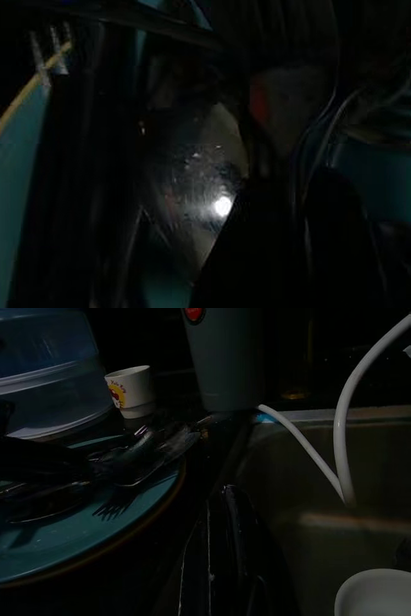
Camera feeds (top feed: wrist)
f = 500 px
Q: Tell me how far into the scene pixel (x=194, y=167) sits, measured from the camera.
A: I'd estimate 11.8cm.
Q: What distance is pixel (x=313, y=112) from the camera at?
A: 10.8cm.
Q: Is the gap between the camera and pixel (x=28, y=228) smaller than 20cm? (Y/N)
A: Y
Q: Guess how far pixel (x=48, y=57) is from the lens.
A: That's 14.4cm.
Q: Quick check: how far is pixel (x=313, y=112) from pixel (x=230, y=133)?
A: 2.1cm or so.
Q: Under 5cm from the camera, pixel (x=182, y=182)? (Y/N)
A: N
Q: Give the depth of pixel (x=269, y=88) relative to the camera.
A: I'd estimate 11.2cm.
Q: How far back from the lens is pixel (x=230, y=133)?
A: Pixel (x=230, y=133) sits about 11.7cm away.
